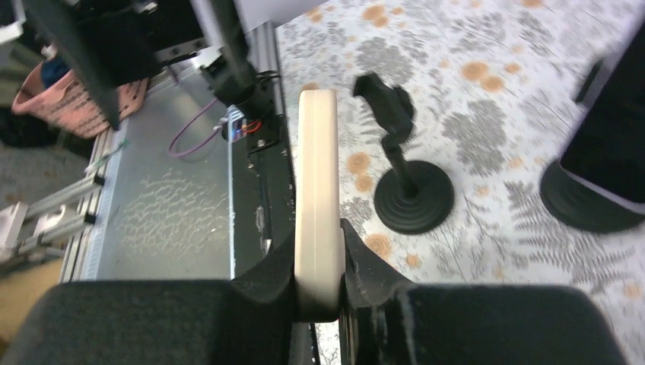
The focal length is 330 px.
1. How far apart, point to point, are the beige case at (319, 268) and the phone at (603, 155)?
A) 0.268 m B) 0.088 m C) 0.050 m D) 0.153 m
A
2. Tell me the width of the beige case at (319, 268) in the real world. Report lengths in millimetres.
11 mm
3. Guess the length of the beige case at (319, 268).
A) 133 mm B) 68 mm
B
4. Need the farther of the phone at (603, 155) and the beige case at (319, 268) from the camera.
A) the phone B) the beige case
A
